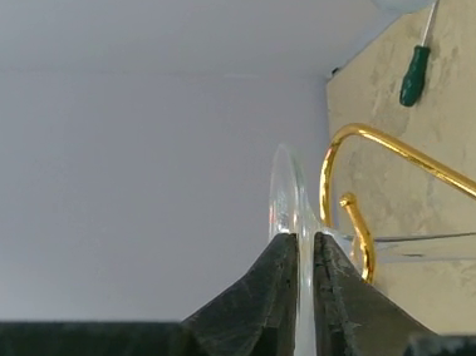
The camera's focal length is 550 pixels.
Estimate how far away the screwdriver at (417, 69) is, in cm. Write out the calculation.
Actual span ≈ 13.5 cm
Opposite edges: (406, 105), (438, 10)
Span in the image = √((438 − 406)² + (105 − 10)²) = 100 px
Depth = focal length × actual span ÷ span in the image = 550 × 13.5 ÷ 100 = 74.2 cm
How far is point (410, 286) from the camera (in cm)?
81.1
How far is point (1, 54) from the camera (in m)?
0.878
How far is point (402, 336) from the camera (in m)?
0.077
